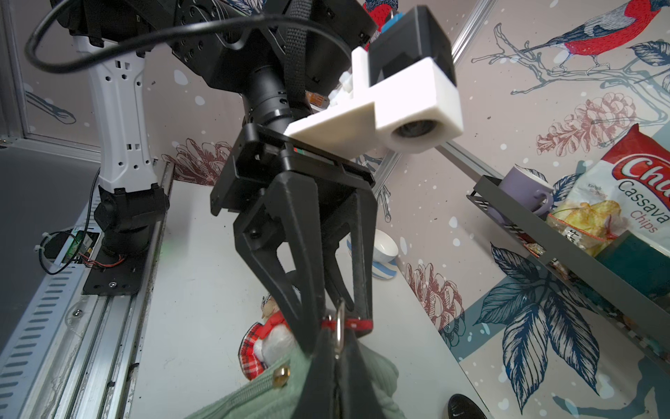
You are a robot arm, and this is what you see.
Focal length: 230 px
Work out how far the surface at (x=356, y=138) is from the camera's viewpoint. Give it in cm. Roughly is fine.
13 cm or so.

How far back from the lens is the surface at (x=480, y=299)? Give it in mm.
It's about 674 mm away.

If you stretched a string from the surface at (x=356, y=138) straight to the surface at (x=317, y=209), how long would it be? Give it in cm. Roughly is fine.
The distance is about 4 cm.

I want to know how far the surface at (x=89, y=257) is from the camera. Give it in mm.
The camera is 405 mm from the surface at (x=89, y=257).

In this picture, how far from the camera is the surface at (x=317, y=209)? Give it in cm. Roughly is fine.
12 cm, roughly.

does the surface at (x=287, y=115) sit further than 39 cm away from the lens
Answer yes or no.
No

